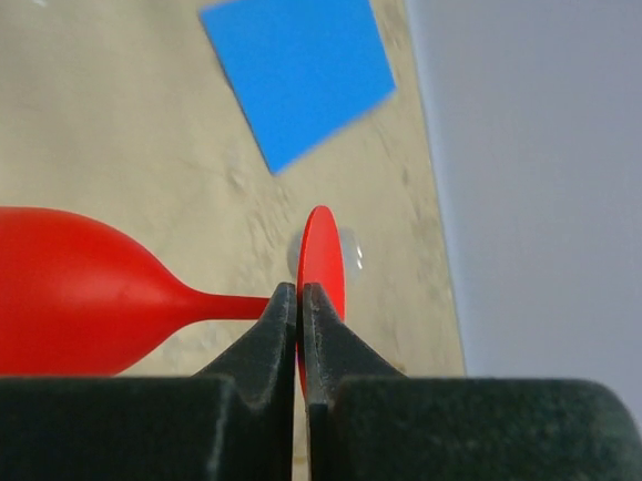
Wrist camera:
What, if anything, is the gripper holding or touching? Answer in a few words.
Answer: A red stemmed glass
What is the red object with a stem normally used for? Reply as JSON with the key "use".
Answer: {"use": "drinking"}
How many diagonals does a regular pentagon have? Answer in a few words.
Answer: Five diagonals
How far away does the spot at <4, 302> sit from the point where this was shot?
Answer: The depth is 15.6 cm.
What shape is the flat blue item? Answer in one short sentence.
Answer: It is a four-sided shape with straight edges, roughly square.
